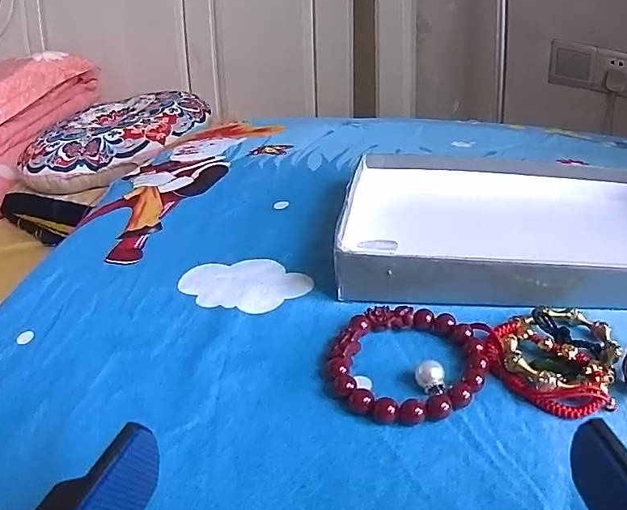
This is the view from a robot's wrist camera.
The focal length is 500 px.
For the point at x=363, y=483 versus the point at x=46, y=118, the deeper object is the point at x=46, y=118.
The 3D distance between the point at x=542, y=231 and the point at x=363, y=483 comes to 24.8 centimetres.
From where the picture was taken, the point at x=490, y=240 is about 34.1 centimetres away.
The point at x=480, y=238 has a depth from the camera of 34.2 centimetres.
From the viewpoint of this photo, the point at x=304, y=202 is 42.4 centimetres away.
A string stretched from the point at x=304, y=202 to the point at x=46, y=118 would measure 95.2 centimetres.
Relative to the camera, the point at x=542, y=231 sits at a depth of 34.7 centimetres.
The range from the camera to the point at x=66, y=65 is 110.8 centimetres.
